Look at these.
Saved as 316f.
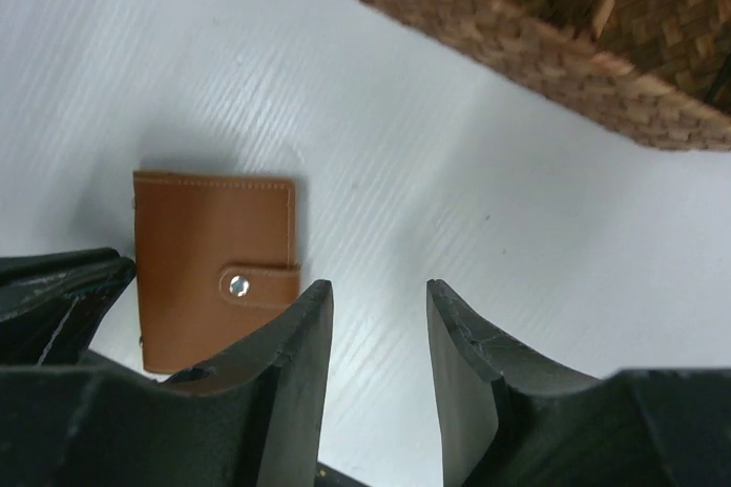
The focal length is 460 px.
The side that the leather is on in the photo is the left.
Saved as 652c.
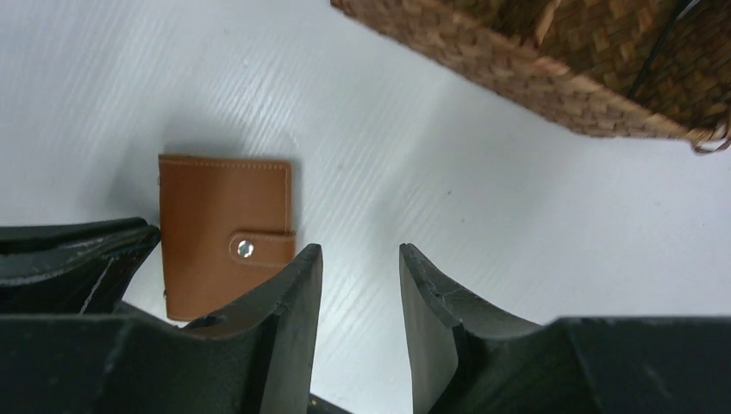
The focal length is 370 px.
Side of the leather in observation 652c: left.
